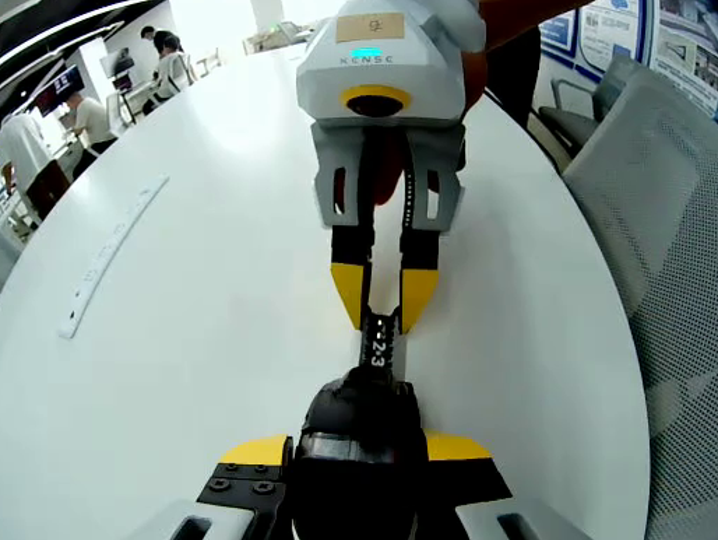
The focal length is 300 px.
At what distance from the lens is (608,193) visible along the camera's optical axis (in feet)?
0.80

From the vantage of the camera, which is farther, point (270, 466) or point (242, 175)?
point (242, 175)

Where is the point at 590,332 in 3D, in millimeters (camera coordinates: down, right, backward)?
(45, 180, -177)

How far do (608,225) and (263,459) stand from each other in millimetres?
372

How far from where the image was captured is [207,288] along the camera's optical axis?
0.24m

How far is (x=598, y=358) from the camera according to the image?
162 mm

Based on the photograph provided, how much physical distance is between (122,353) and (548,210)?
447mm

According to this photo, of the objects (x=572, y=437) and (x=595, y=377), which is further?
(x=595, y=377)

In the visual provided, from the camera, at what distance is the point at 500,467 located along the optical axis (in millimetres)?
132

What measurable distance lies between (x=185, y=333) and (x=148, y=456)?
0.354ft

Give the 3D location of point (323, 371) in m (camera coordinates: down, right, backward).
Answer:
(0.066, -0.024, -0.185)

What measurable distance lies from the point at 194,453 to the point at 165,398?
2.07 inches

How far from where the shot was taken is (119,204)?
385 mm

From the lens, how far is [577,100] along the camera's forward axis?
1.22m

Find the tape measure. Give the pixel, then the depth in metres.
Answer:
[356,474], 0.073 metres

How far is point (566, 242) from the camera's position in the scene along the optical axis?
234 mm

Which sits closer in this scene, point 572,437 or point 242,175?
point 572,437

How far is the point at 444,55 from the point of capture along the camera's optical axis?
0.09 metres
